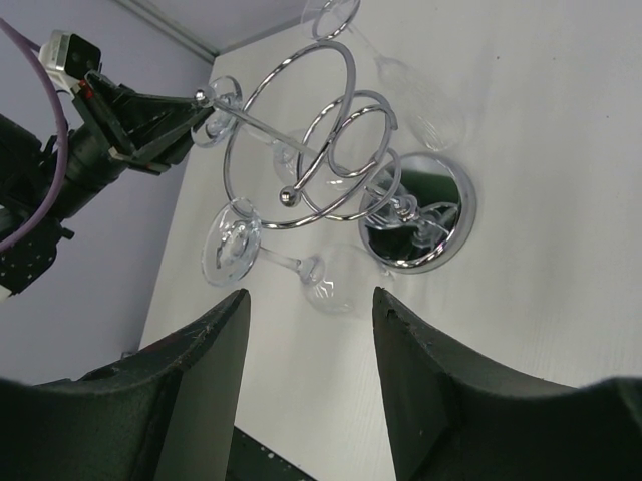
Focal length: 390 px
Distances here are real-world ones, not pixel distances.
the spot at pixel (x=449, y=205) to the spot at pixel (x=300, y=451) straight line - 14.3 inches.
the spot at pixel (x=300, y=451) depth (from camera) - 20.0 inches.
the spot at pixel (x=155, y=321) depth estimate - 32.1 inches.
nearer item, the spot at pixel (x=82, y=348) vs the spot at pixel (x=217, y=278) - The spot at pixel (x=217, y=278).
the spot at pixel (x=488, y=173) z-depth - 17.0 inches.
